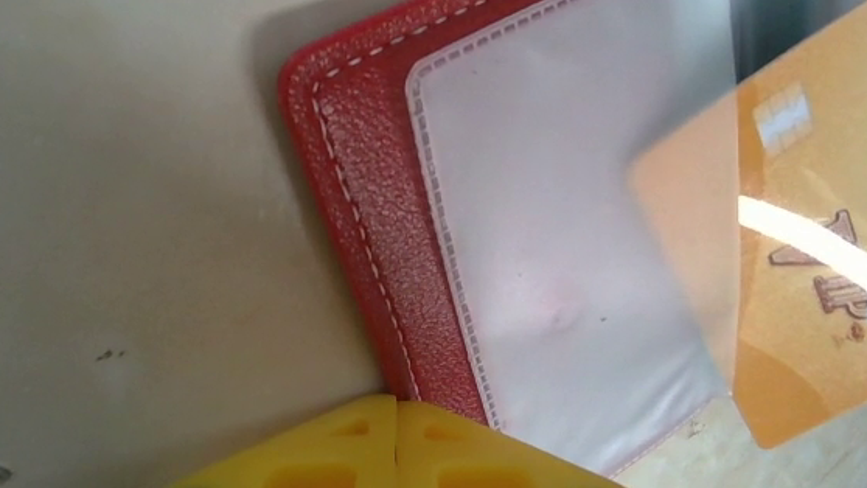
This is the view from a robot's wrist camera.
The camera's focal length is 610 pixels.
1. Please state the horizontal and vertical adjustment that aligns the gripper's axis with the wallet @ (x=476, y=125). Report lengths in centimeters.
right 1.0 centimeters; up 4.7 centimeters
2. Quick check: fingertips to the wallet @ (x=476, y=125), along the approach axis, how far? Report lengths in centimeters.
0.7 centimeters
